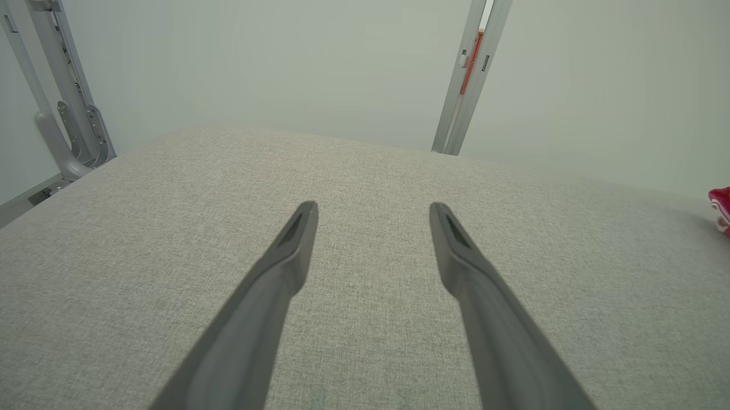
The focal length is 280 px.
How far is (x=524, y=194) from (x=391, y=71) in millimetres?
456

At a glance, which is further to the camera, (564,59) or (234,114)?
(234,114)

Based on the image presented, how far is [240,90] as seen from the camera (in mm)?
721

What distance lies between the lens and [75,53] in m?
0.683

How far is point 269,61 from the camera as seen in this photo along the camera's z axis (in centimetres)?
67.7

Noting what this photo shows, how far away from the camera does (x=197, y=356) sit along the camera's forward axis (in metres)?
0.054

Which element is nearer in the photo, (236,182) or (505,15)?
(236,182)

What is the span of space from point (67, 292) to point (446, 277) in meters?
0.261

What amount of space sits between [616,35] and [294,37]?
728 millimetres

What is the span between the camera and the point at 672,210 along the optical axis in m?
0.398

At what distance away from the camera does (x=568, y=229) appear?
1.010 ft

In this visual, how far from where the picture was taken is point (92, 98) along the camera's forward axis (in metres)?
0.753

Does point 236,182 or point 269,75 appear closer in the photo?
point 236,182

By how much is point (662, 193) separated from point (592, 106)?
308 mm

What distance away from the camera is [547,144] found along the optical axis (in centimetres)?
73.7

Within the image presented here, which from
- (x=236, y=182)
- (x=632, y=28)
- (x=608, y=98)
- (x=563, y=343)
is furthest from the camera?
(x=608, y=98)

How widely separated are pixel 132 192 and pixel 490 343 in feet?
1.151

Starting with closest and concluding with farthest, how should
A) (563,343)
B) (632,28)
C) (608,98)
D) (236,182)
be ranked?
(563,343), (236,182), (632,28), (608,98)

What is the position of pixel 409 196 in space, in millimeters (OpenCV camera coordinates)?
(52, 0, 321)

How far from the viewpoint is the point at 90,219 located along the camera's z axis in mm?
246

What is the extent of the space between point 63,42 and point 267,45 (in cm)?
53.6

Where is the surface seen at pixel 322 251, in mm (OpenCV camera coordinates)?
(-36, 48, 238)

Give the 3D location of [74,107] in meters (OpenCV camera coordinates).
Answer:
(-0.819, -0.251, 0.741)
